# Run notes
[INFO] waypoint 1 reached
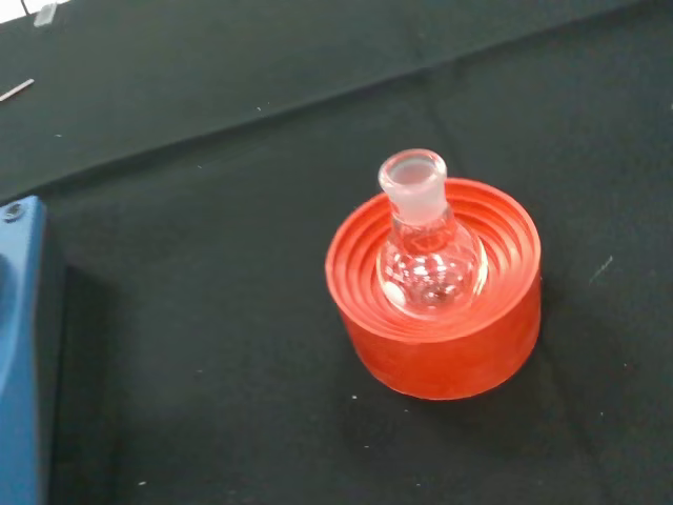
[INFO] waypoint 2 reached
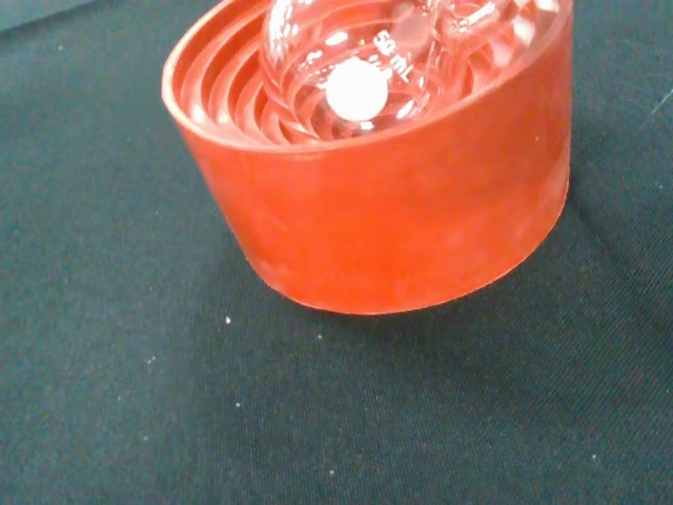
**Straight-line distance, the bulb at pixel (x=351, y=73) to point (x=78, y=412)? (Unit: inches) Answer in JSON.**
{"result_in": 4.0}

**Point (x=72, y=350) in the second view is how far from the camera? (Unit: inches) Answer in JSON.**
{"result_in": 6.6}

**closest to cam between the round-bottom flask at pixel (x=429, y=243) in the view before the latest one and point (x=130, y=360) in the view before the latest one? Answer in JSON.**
{"result": "round-bottom flask at pixel (x=429, y=243) in the view before the latest one"}

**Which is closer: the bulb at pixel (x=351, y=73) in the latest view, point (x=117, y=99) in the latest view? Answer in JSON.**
{"result": "bulb at pixel (x=351, y=73) in the latest view"}

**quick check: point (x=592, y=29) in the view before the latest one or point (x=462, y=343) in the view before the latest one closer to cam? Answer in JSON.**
{"result": "point (x=462, y=343) in the view before the latest one"}

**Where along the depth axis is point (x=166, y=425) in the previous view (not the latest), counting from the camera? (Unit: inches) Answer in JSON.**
{"result_in": 12.6}

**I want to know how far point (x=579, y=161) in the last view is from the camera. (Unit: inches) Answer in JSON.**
{"result_in": 6.6}

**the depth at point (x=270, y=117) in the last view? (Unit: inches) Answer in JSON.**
{"result_in": 6.3}

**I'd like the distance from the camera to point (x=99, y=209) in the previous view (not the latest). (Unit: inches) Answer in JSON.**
{"result_in": 17.6}

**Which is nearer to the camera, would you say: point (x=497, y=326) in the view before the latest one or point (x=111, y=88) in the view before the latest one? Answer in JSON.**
{"result": "point (x=497, y=326) in the view before the latest one"}

